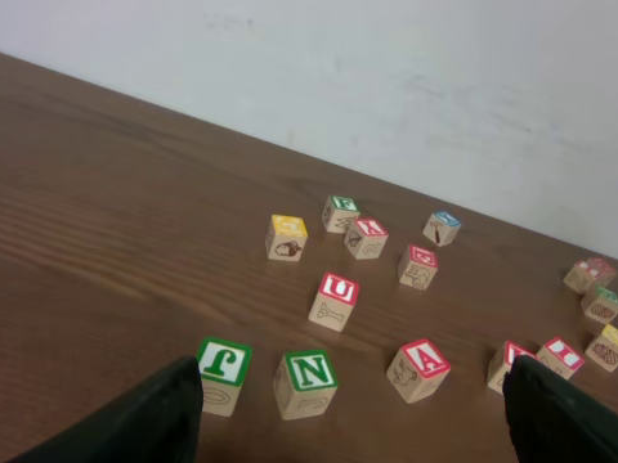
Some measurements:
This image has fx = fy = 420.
The actual distance between the surface at x=589, y=139 and the surface at x=58, y=136 is close to 66.5 centimetres.
In the real scene, the surface at x=310, y=25 and the surface at x=115, y=192 are separated by 31.6 centimetres, point to point.
The estimated depth of the surface at x=115, y=192 from the camera is 41.6 centimetres.
The camera is separated from the surface at x=310, y=25 by 53.4 centimetres.
Checking the surface at x=304, y=313 against the surface at x=58, y=136, the one with less depth is the surface at x=304, y=313.
The surface at x=8, y=80 appears at a camera distance of 54.5 centimetres.
